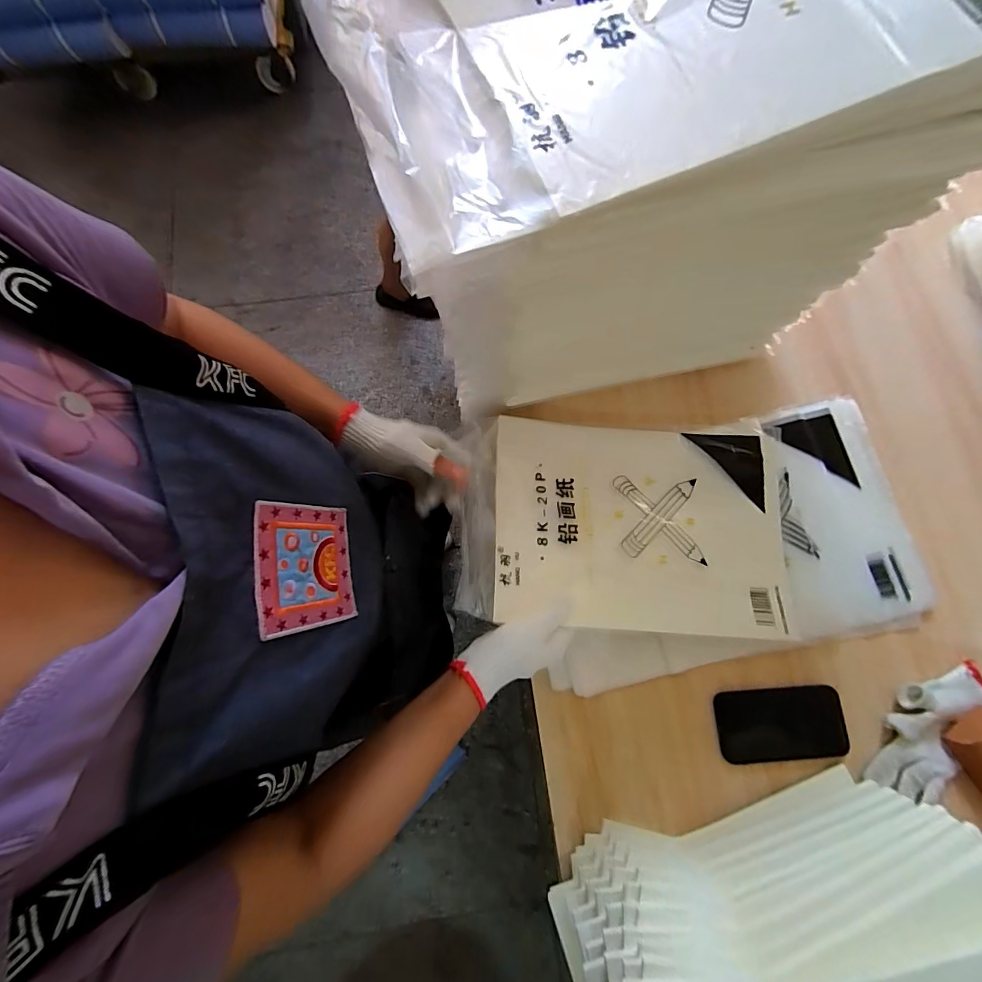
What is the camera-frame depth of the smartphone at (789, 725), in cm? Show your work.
Edges: (715, 729), (844, 719)
True span across the view ≈ 15.4 cm
Span in pixels = √((844 - 715)² + (729 - 719)²) = 129 px
Focal length ≈ 420 px
Depth = focal length × true span / span in pixels = 420 × 15.4 / 129 = 50.1 cm
